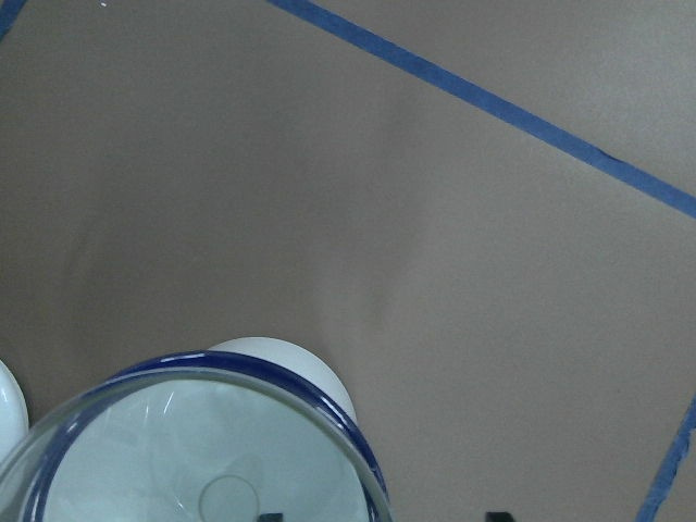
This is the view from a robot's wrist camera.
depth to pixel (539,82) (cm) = 27.1
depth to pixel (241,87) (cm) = 26.5
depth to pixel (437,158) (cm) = 26.8
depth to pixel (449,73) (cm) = 26.9
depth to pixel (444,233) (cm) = 26.6
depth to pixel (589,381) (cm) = 26.7
